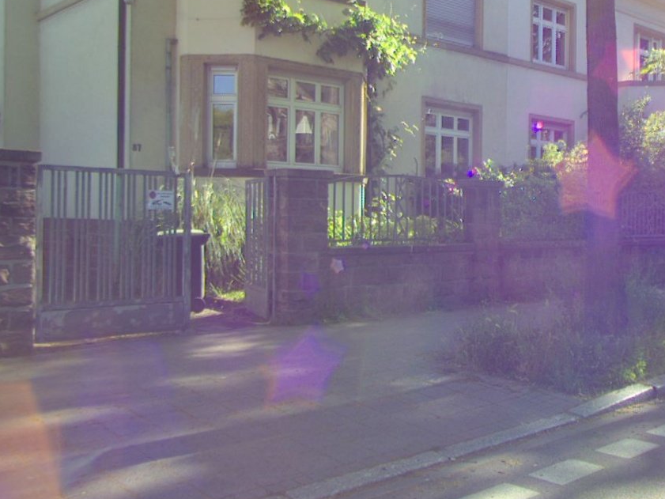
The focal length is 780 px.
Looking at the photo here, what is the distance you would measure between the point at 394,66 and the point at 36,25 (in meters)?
7.44

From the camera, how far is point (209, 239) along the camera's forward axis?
39.2ft

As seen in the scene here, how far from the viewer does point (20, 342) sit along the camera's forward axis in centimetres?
743

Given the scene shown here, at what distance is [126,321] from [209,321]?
1.38 metres

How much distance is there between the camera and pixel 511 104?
19529 millimetres

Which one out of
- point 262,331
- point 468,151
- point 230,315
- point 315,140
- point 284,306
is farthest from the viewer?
point 468,151

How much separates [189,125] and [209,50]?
1271 mm

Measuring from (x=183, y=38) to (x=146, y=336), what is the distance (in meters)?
6.83

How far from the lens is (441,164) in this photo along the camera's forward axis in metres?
21.1

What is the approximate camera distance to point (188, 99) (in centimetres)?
1348

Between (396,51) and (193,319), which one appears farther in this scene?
(396,51)

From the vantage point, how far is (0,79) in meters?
16.4

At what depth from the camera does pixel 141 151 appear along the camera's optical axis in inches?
530

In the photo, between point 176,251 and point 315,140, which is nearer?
point 176,251

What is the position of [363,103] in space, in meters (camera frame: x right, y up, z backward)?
(0.63, 2.80, -15.54)

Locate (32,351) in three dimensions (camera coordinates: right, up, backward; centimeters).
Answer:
(-275, -89, -752)

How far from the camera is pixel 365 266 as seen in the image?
1003cm

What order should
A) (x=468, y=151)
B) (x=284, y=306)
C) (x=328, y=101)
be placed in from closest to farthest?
(x=284, y=306) → (x=328, y=101) → (x=468, y=151)

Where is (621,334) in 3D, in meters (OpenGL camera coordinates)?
(2.90, -0.82, -7.70)

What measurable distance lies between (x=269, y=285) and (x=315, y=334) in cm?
121

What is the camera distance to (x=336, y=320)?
9387 millimetres

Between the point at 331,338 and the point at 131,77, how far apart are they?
7.04 m

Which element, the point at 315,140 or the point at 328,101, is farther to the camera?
the point at 315,140
